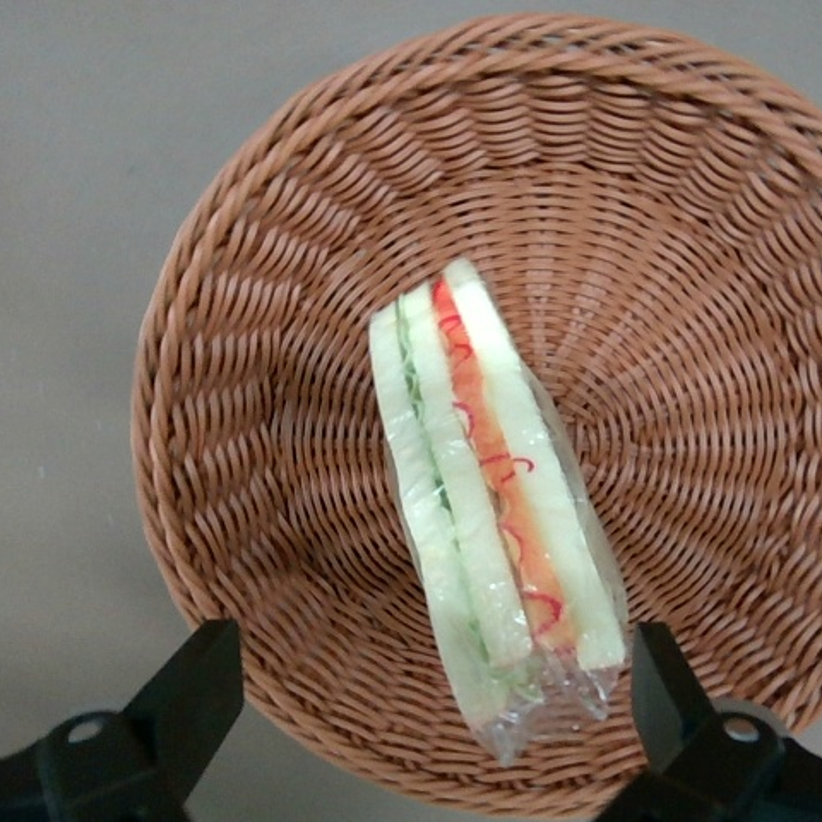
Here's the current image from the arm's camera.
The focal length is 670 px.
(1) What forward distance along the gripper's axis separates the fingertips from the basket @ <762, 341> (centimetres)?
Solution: The remaining forward travel before the fingers are even with the basket @ <762, 341> is 11.4 cm.
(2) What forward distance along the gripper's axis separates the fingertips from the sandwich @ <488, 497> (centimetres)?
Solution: The remaining forward travel before the fingers are even with the sandwich @ <488, 497> is 3.9 cm.
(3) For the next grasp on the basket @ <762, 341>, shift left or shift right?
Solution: To center on the basket @ <762, 341>, the arm must translate right.
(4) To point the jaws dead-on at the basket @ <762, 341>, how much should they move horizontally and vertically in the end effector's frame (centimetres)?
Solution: Aligning the claw with the basket @ <762, 341> in the gripper's own frame takes 12.2 cm right and 6.6 cm up.
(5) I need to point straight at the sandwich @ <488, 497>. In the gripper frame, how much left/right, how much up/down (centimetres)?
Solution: Aligning the claw with the sandwich @ <488, 497> in the gripper frame takes 1.2 cm right and 2.3 cm up.
